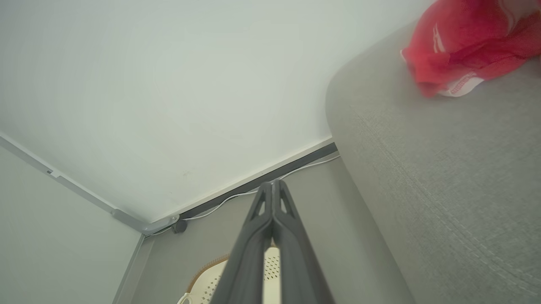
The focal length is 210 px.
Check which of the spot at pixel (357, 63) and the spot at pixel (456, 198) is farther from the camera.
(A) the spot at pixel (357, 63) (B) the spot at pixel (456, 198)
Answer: (A) the spot at pixel (357, 63)
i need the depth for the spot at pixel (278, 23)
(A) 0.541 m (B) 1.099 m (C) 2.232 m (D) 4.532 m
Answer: (A) 0.541 m
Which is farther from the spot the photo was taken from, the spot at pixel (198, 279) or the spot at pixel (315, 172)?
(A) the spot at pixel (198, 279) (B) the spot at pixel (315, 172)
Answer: (B) the spot at pixel (315, 172)
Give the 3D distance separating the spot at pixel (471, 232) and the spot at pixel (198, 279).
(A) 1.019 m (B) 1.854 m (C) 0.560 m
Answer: (C) 0.560 m
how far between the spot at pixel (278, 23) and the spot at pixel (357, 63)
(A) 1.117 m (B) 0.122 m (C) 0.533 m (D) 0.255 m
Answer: (D) 0.255 m
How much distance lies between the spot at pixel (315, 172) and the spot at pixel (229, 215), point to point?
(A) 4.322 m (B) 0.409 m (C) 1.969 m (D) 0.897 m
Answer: (B) 0.409 m
